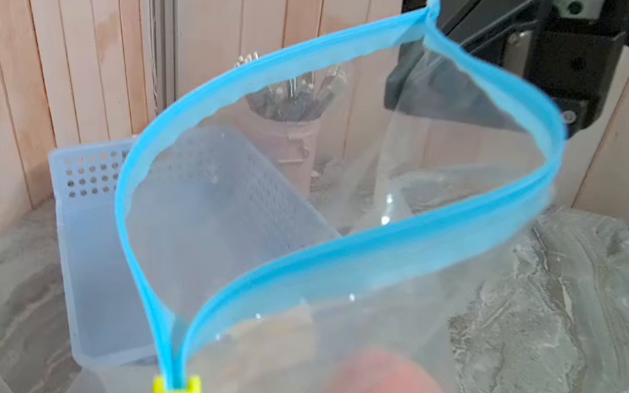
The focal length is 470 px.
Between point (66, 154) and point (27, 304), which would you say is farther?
point (66, 154)

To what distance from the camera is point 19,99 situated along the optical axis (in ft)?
1.590

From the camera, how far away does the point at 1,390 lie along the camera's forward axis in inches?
13.38

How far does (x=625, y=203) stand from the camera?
2.465ft

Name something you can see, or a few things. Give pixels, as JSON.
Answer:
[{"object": "blue zipper", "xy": [122, 200]}]

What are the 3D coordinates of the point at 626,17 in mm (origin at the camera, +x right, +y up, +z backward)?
(132, 76, -253)

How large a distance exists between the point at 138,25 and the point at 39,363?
0.511 m

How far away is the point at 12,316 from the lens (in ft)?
1.313

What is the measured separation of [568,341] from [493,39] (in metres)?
0.358

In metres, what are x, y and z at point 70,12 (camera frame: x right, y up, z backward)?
(-0.312, 0.224, -0.540)

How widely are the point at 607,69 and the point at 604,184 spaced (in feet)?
1.758

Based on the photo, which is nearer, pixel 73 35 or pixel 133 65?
pixel 73 35

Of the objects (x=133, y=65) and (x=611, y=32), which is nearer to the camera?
(x=611, y=32)

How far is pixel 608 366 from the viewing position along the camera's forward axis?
1.620ft

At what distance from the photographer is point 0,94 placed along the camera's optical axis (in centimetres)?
45.5

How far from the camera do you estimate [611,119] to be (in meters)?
0.710

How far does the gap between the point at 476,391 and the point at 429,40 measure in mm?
318

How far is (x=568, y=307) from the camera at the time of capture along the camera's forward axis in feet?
1.812
